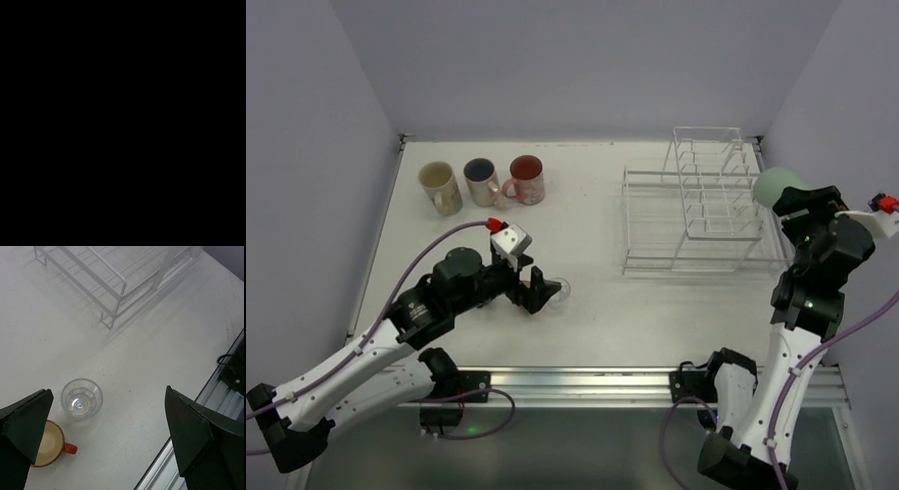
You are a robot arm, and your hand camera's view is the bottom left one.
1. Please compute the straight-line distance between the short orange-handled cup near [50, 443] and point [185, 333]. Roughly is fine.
15 inches
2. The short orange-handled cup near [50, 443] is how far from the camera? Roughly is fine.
11 inches
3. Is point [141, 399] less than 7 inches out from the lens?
nope
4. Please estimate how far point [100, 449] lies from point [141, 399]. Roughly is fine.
5 inches
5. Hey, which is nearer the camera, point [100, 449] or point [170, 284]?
point [100, 449]
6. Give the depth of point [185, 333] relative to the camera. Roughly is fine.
19 inches
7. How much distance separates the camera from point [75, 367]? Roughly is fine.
15 inches
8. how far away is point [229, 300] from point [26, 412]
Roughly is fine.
24 inches
